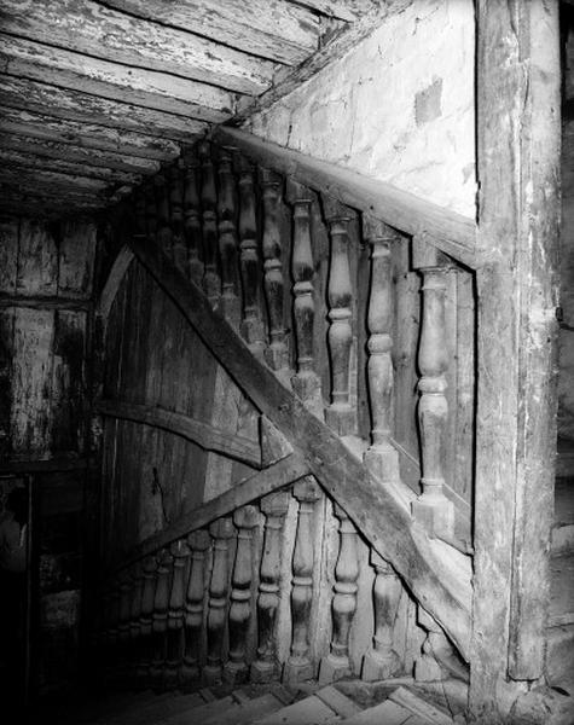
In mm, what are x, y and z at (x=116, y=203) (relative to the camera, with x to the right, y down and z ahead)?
(-1216, -1135, 3902)

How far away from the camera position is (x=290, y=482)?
2170 mm

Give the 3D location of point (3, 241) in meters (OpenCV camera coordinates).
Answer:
(-2.14, -0.92, 4.12)

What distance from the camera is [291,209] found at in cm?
219

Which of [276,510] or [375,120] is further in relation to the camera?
[276,510]

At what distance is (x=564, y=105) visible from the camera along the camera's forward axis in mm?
2275

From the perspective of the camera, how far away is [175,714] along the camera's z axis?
7.96 feet

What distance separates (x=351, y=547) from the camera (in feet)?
6.53

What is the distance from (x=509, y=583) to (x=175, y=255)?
233 cm

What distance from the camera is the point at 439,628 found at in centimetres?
160

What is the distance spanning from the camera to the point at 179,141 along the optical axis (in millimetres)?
2791

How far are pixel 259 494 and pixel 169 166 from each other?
1884mm

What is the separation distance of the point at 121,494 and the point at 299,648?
2.32 metres

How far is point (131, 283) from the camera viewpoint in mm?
4043

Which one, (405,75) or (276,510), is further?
(276,510)

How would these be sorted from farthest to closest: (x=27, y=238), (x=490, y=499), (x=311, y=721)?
(x=27, y=238), (x=311, y=721), (x=490, y=499)

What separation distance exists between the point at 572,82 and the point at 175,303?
7.15ft

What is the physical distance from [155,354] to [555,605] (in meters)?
2.75

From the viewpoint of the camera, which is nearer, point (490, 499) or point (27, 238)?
point (490, 499)

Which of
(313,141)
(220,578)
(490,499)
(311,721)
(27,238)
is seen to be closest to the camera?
(490,499)

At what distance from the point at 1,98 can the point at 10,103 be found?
47mm

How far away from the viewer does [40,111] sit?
2.47 m

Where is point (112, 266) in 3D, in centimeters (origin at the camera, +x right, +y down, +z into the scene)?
(-131, -72, 412)
